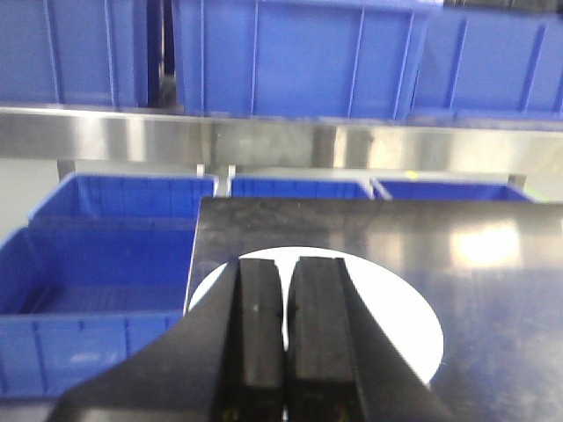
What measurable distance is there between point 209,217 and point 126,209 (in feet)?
2.90

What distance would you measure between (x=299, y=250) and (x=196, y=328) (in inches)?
13.37

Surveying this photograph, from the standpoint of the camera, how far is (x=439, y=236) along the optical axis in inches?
20.09

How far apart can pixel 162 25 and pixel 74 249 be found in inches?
24.07

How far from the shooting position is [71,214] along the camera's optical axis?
4.103 ft

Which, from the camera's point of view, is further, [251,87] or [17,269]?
[17,269]

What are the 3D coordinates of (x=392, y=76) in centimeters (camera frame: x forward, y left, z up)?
(59.9, -16.8, 16.4)

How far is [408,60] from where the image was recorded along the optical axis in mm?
587

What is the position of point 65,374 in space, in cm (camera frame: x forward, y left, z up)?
(75.3, 35.1, -30.7)

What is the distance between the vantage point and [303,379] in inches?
2.95

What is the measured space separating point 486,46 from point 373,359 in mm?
713

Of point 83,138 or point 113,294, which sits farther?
point 113,294

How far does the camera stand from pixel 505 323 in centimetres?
37.0

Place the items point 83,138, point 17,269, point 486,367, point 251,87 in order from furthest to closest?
point 17,269 > point 251,87 > point 83,138 > point 486,367

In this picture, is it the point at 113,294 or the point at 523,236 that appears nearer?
the point at 523,236

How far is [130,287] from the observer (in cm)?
105.8

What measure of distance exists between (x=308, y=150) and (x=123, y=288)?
27.49 inches

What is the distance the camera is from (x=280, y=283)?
4.30 inches

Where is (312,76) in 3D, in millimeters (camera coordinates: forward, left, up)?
(590, -57, 161)

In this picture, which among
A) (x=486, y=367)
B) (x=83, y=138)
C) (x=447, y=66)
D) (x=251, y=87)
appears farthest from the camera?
(x=447, y=66)

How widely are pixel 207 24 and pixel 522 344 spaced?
0.47 metres

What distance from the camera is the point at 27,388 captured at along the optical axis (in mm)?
753

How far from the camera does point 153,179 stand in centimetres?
125.8
